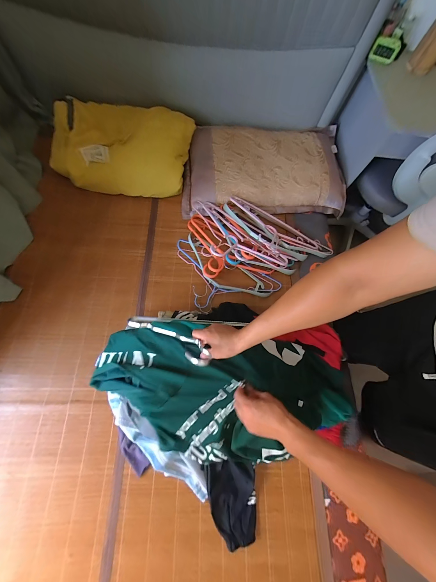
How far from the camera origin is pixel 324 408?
2.116ft

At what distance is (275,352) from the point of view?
61.9 centimetres

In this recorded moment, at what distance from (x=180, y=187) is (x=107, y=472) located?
998mm

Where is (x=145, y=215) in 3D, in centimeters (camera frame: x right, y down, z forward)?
(-30.1, -31.2, 88.5)

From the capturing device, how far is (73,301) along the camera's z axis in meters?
0.757

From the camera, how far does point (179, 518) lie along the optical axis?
1.928 feet

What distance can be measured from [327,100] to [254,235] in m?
0.944

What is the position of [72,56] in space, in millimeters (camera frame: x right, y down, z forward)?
(-575, -926, 840)

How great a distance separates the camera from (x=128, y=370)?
536mm

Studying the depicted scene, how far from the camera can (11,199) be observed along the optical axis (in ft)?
2.471

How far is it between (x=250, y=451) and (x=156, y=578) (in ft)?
1.318

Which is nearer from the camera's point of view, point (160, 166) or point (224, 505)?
point (224, 505)

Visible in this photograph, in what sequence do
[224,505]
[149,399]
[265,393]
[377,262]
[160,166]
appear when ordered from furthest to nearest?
1. [160,166]
2. [224,505]
3. [149,399]
4. [265,393]
5. [377,262]

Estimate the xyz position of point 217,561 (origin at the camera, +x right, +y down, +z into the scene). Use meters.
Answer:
(-0.001, 0.702, 0.556)

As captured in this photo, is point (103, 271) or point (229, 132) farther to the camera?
point (229, 132)

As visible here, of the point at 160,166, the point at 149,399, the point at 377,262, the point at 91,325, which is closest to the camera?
the point at 377,262

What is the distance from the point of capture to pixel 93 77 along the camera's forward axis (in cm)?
95.2

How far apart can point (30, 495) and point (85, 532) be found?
0.181m

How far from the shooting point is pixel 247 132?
36.39 inches

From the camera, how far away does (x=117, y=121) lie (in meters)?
0.809

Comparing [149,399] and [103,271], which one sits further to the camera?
[103,271]

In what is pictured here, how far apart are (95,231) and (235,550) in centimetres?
108.6

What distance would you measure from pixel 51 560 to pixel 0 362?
1.792 ft
